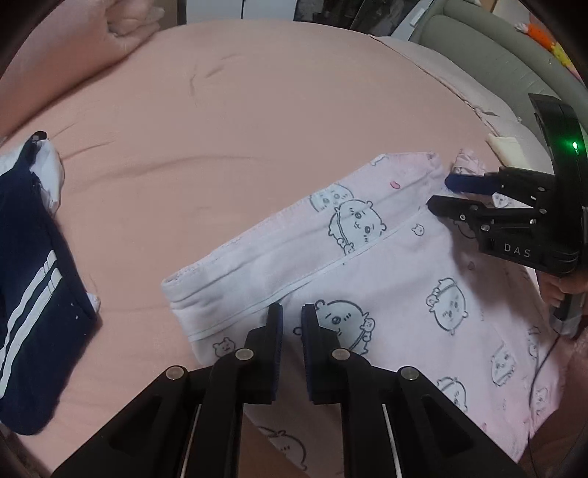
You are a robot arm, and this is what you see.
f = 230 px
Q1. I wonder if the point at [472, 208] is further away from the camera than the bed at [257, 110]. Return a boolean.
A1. false

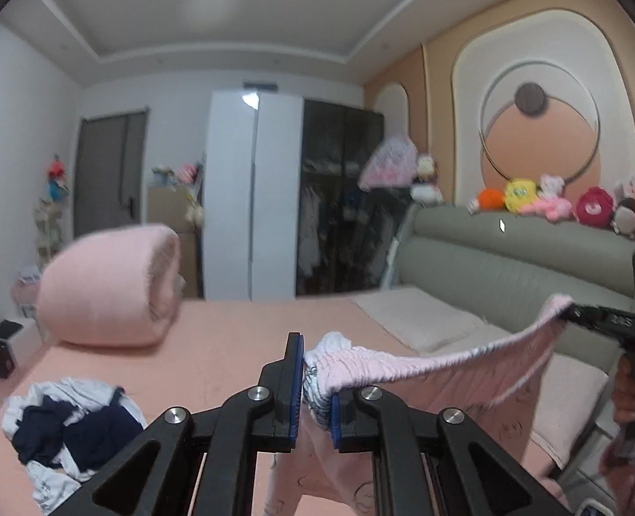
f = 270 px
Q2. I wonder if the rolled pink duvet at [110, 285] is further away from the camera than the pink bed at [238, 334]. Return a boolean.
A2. false

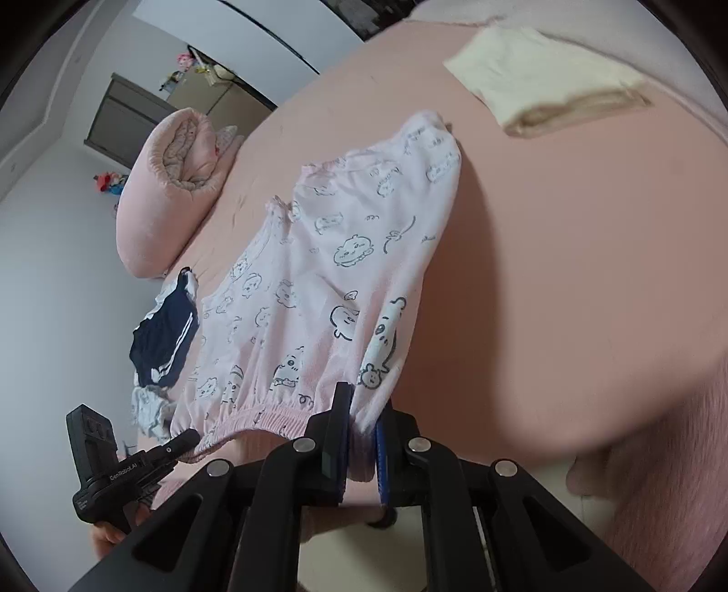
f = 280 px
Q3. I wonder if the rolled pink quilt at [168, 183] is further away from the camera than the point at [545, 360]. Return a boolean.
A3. true

